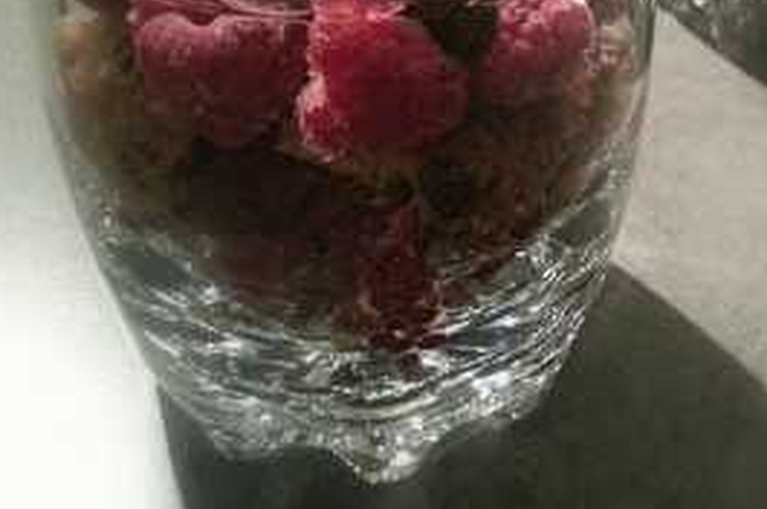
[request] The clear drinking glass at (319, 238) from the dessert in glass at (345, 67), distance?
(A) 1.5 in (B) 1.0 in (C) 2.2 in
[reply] B
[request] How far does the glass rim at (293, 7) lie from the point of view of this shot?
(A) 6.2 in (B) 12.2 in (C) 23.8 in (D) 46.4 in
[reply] B
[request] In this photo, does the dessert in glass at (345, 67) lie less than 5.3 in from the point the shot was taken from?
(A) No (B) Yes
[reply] A
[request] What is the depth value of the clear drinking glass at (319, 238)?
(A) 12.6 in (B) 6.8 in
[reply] A
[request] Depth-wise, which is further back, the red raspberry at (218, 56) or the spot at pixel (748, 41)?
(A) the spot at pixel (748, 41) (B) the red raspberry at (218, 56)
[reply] A
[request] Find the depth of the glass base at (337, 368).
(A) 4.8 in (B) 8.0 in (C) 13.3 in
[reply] C
